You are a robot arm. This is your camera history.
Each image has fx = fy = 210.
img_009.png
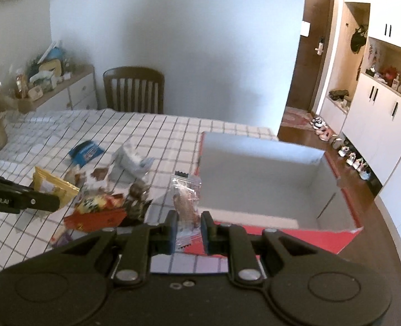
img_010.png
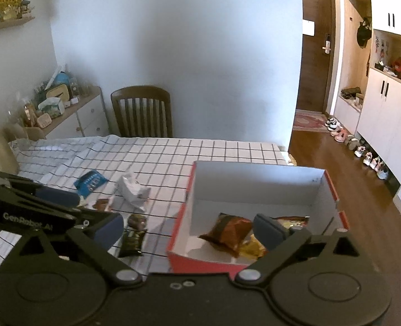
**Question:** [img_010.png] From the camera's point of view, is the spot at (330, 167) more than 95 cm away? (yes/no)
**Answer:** yes

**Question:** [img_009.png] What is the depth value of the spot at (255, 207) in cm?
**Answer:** 41.7 cm

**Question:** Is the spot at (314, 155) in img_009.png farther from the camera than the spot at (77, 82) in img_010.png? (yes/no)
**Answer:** no

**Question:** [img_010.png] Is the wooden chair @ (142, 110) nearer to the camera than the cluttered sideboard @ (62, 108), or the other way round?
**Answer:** the cluttered sideboard

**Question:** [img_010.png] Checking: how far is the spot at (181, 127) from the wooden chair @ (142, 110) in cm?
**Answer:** 29.0 cm

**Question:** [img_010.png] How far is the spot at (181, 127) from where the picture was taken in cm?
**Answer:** 141.4 cm

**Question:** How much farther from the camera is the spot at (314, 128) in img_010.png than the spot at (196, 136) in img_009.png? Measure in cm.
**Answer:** 180.4 cm

